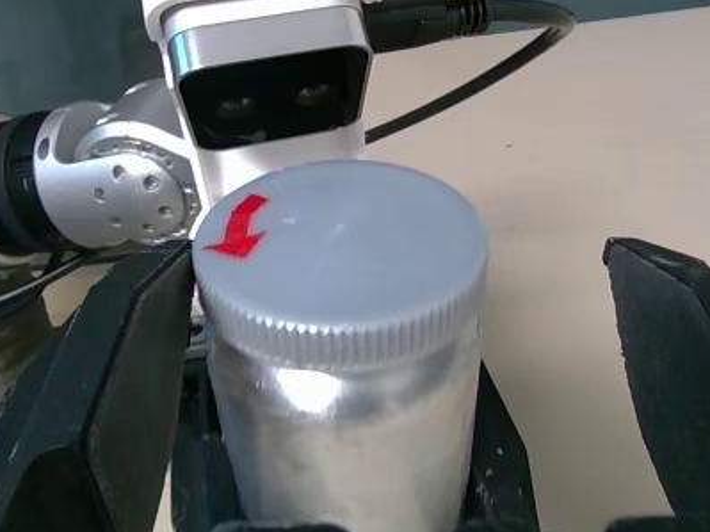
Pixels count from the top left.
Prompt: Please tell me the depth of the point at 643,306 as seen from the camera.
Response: Estimated at 11cm.

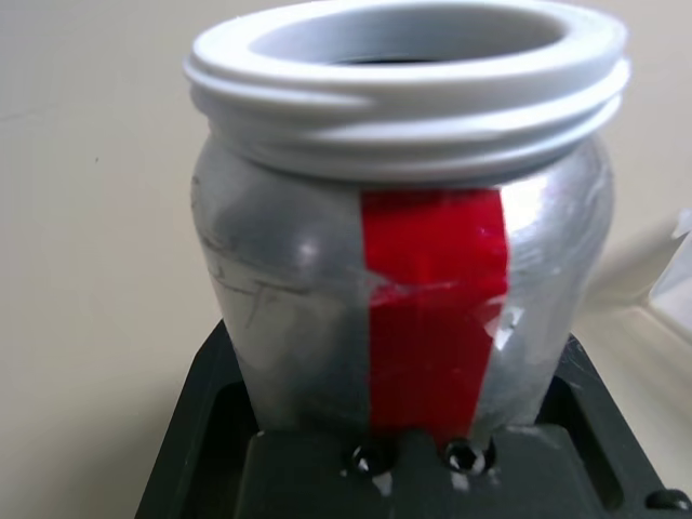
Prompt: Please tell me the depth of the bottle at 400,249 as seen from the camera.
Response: Estimated at 6cm.

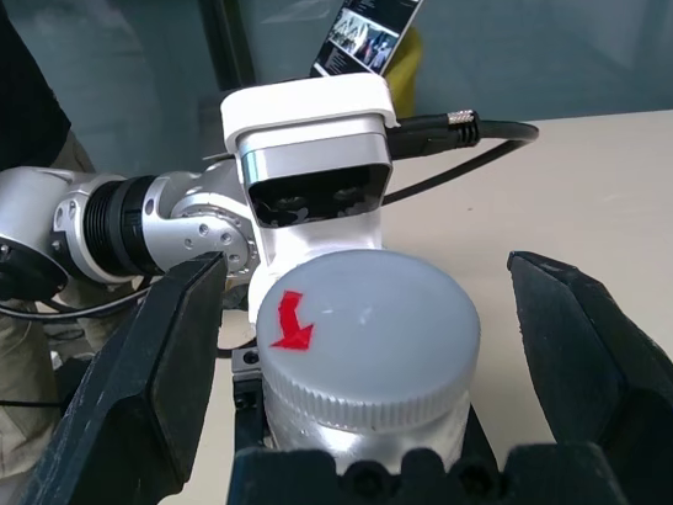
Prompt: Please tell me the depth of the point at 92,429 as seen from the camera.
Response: Estimated at 7cm.

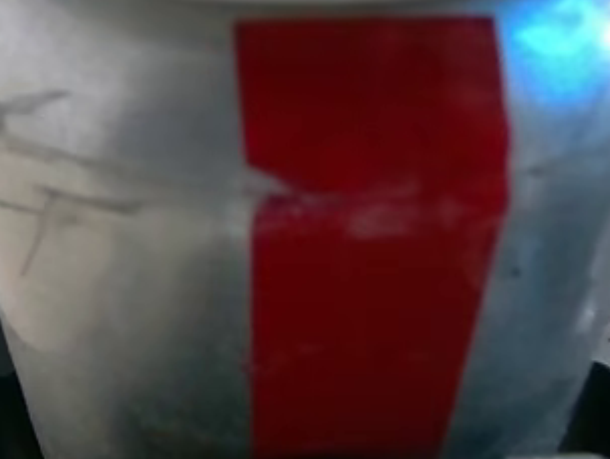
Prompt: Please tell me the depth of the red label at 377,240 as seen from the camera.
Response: Estimated at 5cm.

